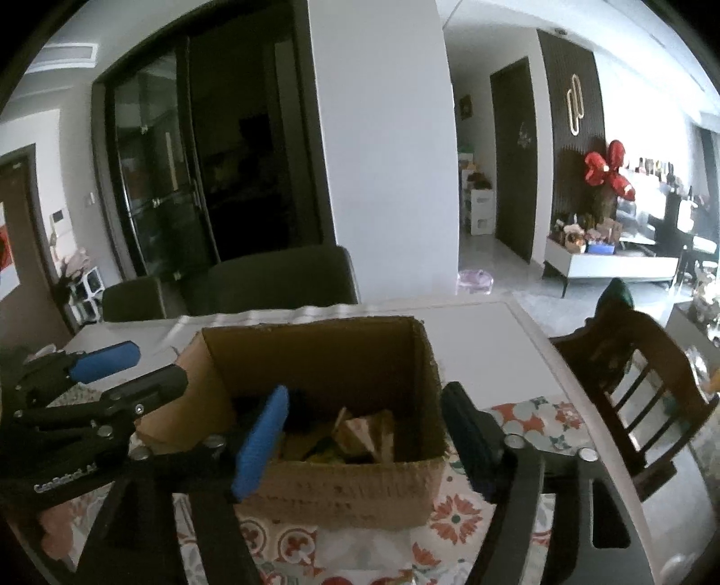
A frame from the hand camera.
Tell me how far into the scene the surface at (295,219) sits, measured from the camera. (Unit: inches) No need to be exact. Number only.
56
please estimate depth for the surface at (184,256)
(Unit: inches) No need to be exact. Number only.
58
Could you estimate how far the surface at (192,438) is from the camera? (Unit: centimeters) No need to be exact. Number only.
22
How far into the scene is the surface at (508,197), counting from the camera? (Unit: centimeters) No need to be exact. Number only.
264
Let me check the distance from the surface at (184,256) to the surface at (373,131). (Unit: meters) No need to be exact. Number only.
1.33
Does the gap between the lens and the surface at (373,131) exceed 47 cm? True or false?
True.
